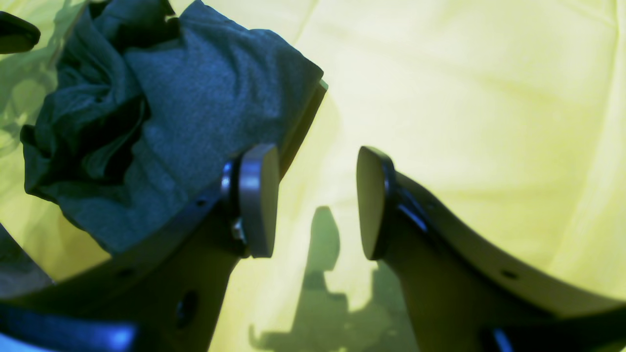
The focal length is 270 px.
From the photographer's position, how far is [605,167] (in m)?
0.196

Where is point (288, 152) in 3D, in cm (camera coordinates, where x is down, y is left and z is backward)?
(-2.1, 2.4, -22.3)

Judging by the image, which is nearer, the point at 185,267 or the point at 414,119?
the point at 185,267

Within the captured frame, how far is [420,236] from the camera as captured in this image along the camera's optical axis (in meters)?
0.075

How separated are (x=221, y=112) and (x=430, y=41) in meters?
0.176

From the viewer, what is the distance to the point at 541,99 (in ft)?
0.685

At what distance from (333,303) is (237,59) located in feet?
0.630

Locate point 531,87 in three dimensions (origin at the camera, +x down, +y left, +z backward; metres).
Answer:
(-0.070, -0.163, -0.211)

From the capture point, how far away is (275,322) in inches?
7.94

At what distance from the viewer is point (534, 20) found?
0.725 ft

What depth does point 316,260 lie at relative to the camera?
20.7 centimetres

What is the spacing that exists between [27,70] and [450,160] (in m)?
0.409

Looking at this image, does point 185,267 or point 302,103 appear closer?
point 185,267

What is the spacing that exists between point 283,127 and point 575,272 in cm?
22.4

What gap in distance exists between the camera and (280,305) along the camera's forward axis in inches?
8.01

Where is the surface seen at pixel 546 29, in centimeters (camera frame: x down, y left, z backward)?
(-11.9, -18.2, -21.9)

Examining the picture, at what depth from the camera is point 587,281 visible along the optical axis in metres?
0.186

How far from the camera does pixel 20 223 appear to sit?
0.239 metres

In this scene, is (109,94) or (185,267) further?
(109,94)

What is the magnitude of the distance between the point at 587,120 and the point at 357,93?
0.170 metres

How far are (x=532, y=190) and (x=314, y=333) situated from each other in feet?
0.616
